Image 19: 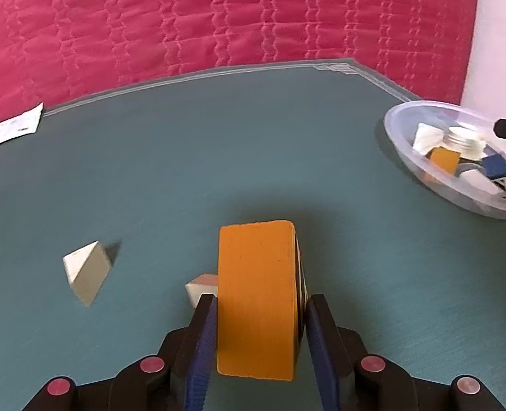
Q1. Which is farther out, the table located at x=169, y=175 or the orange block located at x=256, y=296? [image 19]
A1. the table

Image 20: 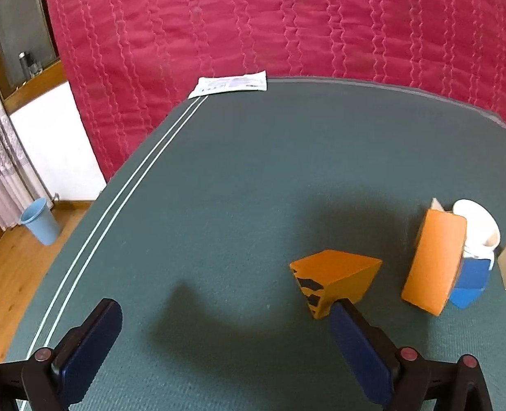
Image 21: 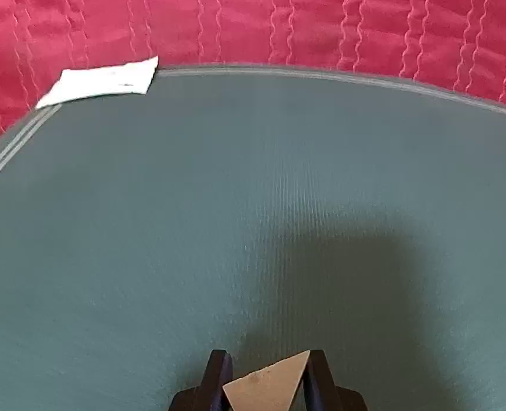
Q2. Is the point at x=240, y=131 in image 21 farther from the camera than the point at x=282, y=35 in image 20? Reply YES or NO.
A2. NO

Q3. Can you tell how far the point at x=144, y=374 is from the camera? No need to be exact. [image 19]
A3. 73mm

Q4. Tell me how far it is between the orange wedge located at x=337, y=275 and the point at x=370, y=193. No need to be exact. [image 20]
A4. 119mm

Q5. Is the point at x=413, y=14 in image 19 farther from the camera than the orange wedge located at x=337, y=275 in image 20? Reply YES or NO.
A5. YES

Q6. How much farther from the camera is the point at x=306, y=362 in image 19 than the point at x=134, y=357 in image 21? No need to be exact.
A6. 24mm

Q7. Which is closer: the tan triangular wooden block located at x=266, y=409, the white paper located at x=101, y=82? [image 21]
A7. the tan triangular wooden block

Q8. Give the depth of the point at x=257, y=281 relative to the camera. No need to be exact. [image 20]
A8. 149mm

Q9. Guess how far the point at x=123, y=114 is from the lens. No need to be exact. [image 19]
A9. 434mm

